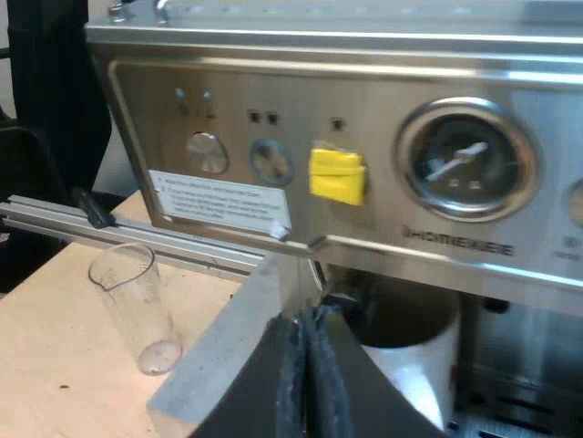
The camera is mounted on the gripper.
Which of the pressure gauge seen at (466,159) or the round button seen at (205,148) would be the wrong answer to 'which is bigger in real life?' Answer: the round button
Which way, leftward or rightward in the camera's view, must the white instruction sticker seen at (233,204) be slid to knock into the pressure gauge seen at (466,159)? Answer: rightward
If a lidar swept both from the same distance, which of the round button seen at (205,148) or the pressure gauge seen at (466,159) would it hit with fewer beams? Answer: the round button
If every pixel's y is replaced by the image height minus y, which side of the pressure gauge seen at (466,159) does the round button seen at (205,148) land on, left or right? Answer: left
